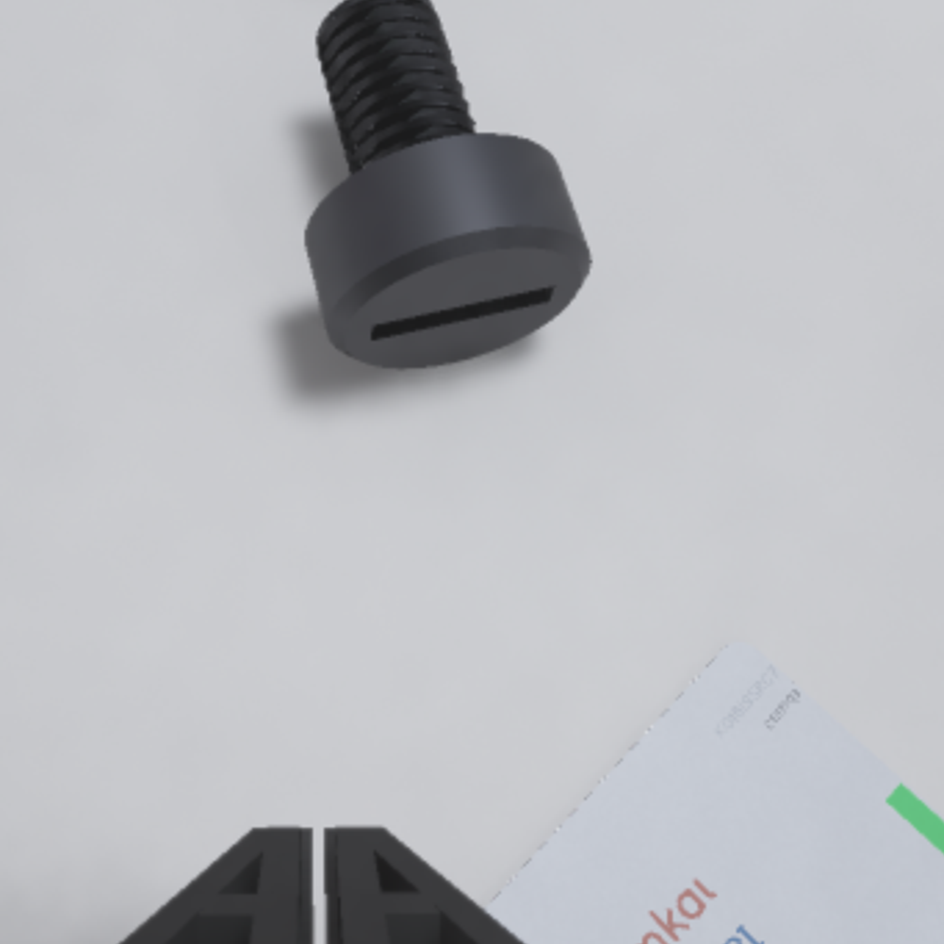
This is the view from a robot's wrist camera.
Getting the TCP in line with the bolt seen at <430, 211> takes 1.4 centimetres right and 6.3 centimetres up.
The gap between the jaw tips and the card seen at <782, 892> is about 8.3 centimetres.
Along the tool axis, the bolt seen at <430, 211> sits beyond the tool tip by 5.6 centimetres.
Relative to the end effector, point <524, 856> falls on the right.
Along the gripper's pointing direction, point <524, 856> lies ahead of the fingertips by 5.6 centimetres.
